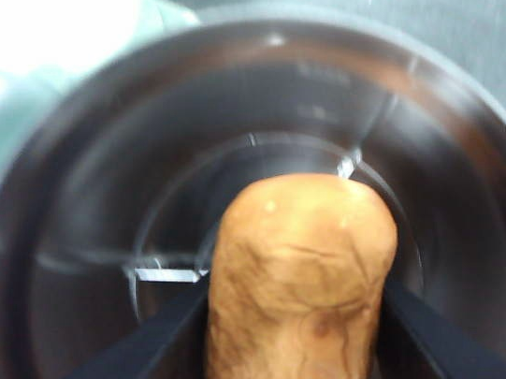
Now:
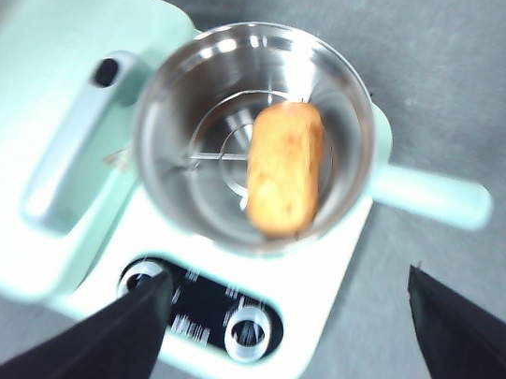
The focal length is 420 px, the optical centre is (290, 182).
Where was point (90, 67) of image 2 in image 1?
out of view
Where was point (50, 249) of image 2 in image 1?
out of view
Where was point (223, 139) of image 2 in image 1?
[199, 246]
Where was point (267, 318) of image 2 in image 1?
out of view
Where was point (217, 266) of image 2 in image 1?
out of view
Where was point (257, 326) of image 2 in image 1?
out of view
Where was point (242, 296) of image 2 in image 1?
out of view
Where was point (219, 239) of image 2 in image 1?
out of view
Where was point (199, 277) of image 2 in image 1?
out of view
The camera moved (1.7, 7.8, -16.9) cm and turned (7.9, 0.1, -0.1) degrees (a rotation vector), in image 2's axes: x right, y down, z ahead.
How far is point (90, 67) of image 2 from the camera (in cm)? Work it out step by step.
In image 1: out of view, so can't triangulate
Estimated depth ≈ 33.2 cm
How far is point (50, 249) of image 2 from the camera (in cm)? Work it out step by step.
In image 1: out of view, so can't triangulate
Estimated depth ≈ 30.5 cm
